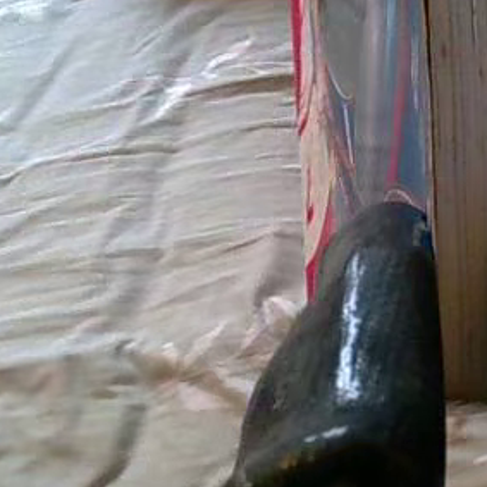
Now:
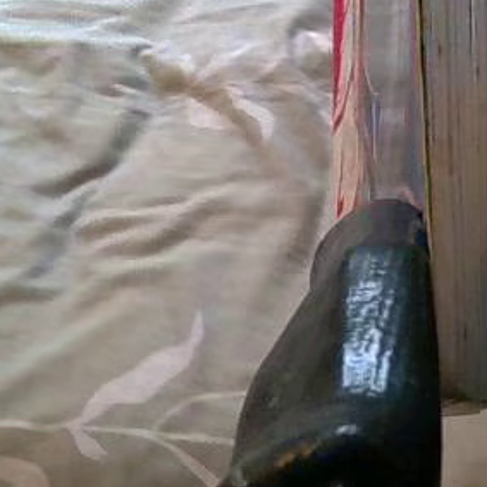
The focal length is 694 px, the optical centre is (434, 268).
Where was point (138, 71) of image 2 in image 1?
[126, 367]
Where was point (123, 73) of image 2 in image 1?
[112, 373]
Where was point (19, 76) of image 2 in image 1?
[16, 399]
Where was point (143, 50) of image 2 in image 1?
[125, 346]
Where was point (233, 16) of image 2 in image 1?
[199, 295]
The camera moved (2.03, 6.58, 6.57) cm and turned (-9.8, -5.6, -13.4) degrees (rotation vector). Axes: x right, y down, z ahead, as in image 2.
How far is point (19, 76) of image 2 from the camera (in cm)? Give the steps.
Same point in image 1: (16, 399)
Lens distortion: small
Without the rotation = (16, 399) rotated by (9.8, 5.6, 13.4) degrees = (101, 190)
Shift in y = 190 - 76 = 114 px
Pixels from centre = 190 - 268 = -78 px
Depth = (focal length * move down - pixels from centre * move ahead) / shift = (694 * 6.58 - (-78) * 6.57) / 114 = (4566.52 - (-512.46)) / 114 = 5078.98 / 114 = 44.6 cm
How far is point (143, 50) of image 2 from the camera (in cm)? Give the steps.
Same point in image 1: (125, 346)
Lens distortion: small
Without the rotation = (125, 346) rotated by (9.8, 5.6, 13.4) degrees = (206, 164)
Shift in y = 164 - 50 = 114 px
Pixels from centre = 164 - 268 = -104 px
Depth = (focal length * move down - pixels from centre * move ahead) / shift = (694 * 6.58 - (-104) * 6.57) / 114 = (4566.52 - (-683.28)) / 114 = 5249.8 / 114 = 46.1 cm
